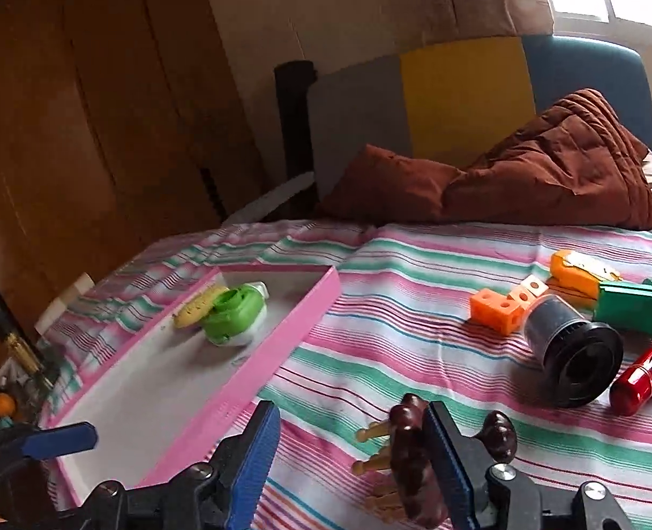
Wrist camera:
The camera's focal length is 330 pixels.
**Question:** What's the distance from my viewpoint to the surface at [228, 404]?
A) 0.202 m
B) 0.144 m
**Answer:** A

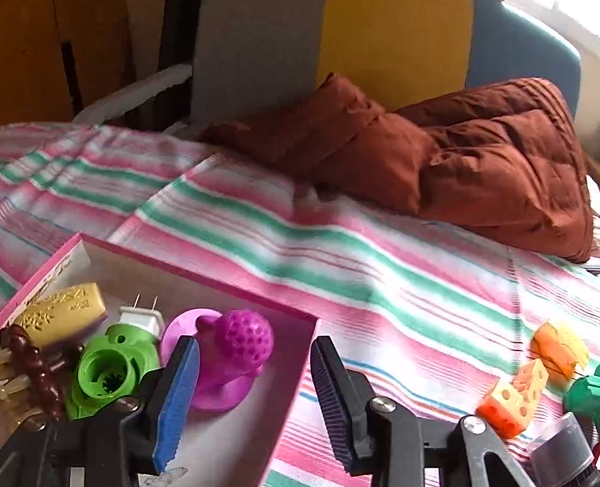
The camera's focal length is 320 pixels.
**Question:** What's the distance from my viewpoint to the surface at [253, 234]?
A) 0.261 m
B) 0.126 m
**Answer:** A

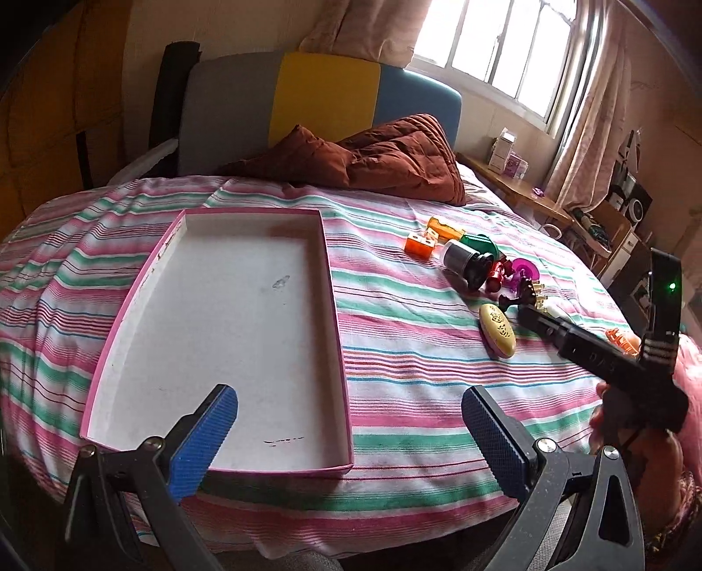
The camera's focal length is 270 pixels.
**Question:** What's the distance from my viewpoint to the surface at [525, 163]?
A) 1.155 m
B) 0.303 m
C) 0.155 m
D) 0.592 m
**Answer:** A

